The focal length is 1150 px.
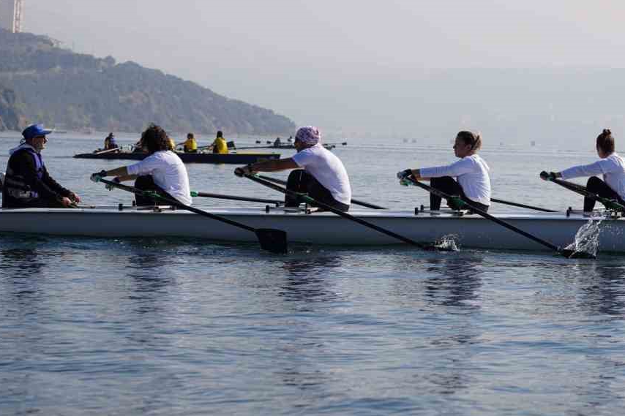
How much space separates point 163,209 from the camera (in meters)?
20.0

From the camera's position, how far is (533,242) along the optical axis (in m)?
19.5

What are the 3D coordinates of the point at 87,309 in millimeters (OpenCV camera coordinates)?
(-2576, 1163, 13179)

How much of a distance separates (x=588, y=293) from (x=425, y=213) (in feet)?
14.8

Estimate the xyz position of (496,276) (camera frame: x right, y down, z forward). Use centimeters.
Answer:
(271, 101, 1703)

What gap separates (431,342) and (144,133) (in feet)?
27.9

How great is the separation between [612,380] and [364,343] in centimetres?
253

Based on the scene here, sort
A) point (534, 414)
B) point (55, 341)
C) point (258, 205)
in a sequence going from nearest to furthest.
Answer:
point (534, 414) < point (55, 341) < point (258, 205)

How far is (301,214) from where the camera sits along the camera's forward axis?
64.8ft

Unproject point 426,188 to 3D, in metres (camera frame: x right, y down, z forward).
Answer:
(1.94, -0.34, 19.61)

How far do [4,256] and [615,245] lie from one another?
10.1 meters

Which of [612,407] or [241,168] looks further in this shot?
[241,168]

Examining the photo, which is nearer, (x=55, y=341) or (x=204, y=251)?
(x=55, y=341)

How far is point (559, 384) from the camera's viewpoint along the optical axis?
32.3ft

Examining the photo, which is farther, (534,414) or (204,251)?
(204,251)

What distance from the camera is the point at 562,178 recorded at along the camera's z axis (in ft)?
65.3

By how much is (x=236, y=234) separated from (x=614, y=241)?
6.43 meters

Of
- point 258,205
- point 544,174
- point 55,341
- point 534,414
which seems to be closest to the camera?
point 534,414

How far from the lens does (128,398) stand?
8.88 m

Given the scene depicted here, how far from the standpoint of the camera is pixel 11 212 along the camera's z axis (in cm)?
2052

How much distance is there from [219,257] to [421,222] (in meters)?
3.49

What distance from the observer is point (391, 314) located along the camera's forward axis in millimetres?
13320

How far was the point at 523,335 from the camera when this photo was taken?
1220cm
